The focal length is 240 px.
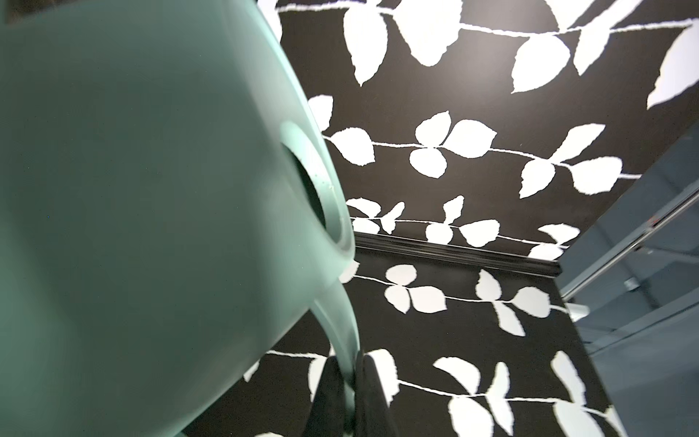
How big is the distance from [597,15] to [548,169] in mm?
240

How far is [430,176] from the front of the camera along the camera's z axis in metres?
0.56

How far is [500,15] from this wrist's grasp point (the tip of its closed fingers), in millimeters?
484

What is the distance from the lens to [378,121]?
0.50m

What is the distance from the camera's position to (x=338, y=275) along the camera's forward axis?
80 millimetres

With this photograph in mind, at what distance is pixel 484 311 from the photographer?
23.78 inches

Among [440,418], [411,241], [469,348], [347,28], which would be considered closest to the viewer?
[347,28]

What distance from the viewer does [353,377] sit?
0.258 feet

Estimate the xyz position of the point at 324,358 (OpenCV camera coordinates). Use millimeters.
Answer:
(-45, 268, 527)

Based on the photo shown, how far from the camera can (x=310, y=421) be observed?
2.44 inches

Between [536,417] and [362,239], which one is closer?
[536,417]

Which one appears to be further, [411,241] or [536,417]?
[411,241]

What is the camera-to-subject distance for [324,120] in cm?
51.7

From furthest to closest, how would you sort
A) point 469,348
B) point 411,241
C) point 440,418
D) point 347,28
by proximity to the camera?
point 411,241, point 469,348, point 440,418, point 347,28

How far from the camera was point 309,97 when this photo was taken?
0.49 metres

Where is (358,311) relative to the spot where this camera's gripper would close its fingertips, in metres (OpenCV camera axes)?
(0.029, 0.146, 0.496)

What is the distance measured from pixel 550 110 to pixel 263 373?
0.71 m

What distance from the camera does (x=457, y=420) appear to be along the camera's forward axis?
458 mm

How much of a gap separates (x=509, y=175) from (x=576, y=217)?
20.9 centimetres

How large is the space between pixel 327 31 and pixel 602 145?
535 millimetres

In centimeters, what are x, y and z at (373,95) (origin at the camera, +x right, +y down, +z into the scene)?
(5.3, -22.8, 46.5)

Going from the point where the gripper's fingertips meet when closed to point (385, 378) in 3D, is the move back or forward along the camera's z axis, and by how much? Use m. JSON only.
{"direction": "forward", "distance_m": 0.406}

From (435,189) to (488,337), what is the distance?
0.34 m

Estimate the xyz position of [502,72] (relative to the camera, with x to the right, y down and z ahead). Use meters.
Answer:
(0.259, -0.234, 0.405)

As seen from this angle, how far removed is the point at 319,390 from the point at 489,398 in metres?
0.57

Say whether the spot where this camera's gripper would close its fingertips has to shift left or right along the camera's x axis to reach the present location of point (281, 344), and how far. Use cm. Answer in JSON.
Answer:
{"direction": "left", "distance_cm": 14.3}

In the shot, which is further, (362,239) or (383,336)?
(362,239)
